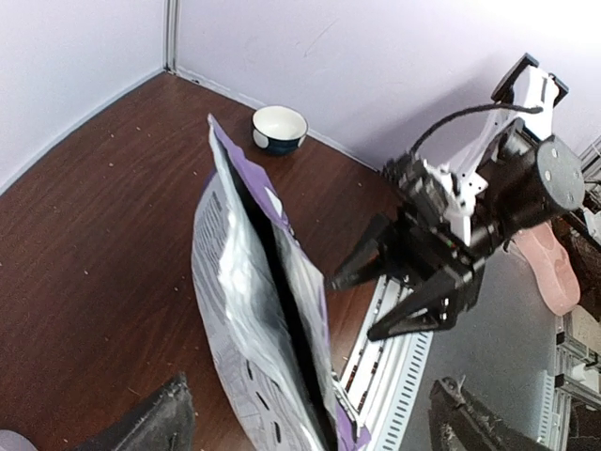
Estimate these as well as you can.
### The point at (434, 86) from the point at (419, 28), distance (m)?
Close to 0.125 m.

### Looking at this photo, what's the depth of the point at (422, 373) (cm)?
The depth is 46.1 cm.

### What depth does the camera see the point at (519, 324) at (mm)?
569 mm, roughly.

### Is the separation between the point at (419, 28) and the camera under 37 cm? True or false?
false

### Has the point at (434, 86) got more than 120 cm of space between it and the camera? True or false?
false

